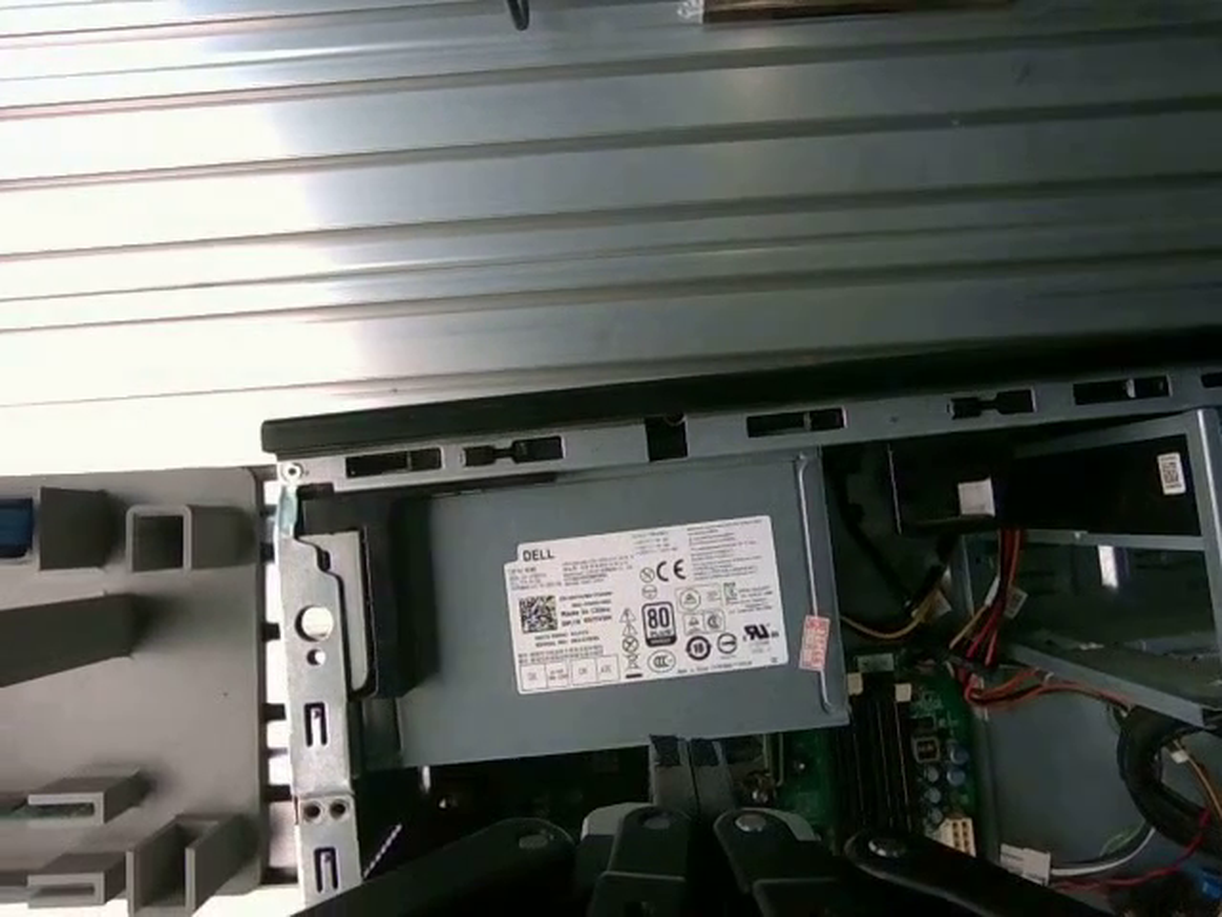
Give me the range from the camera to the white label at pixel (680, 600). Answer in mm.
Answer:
215 mm
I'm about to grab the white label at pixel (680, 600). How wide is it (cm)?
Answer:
4.1 cm
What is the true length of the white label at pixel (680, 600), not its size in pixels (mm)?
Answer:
76 mm
